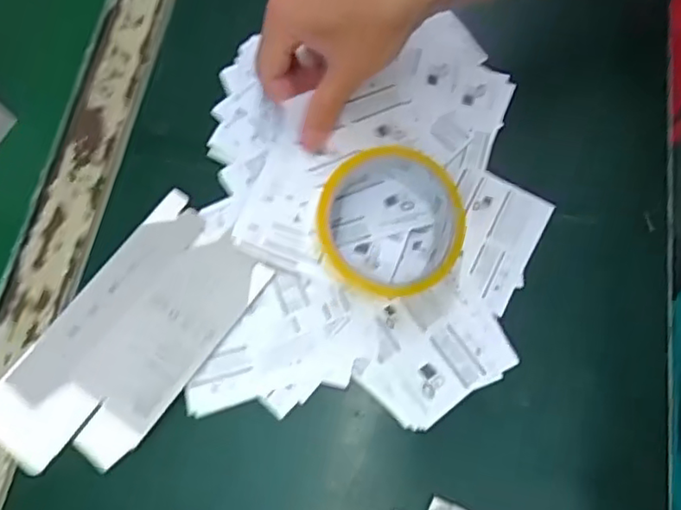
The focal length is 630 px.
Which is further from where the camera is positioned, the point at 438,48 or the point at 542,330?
the point at 438,48

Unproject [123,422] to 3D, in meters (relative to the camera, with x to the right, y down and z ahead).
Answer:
(-0.133, 0.102, 0.406)

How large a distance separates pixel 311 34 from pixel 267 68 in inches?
1.64

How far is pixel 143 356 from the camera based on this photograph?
16.40 inches

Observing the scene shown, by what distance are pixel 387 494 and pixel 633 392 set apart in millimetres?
186

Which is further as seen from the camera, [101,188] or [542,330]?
[101,188]

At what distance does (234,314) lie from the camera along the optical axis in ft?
1.391

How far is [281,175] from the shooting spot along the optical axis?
0.439 meters

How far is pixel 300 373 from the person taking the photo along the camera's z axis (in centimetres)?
41.4

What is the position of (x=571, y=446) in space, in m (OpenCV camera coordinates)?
(0.151, 0.124, 0.406)

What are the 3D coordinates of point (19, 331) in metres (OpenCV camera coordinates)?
(-0.210, 0.049, 0.436)

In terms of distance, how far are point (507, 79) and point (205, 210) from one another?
24.1cm

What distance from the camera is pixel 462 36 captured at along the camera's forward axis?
0.476 m

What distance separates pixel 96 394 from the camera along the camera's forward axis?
41.0 cm

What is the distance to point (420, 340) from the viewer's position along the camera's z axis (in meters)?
0.418

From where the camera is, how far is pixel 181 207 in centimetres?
44.8

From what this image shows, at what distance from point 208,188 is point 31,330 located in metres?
0.147

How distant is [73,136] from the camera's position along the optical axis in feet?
1.561

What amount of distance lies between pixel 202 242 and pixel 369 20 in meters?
0.185

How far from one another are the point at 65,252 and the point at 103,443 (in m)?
0.133
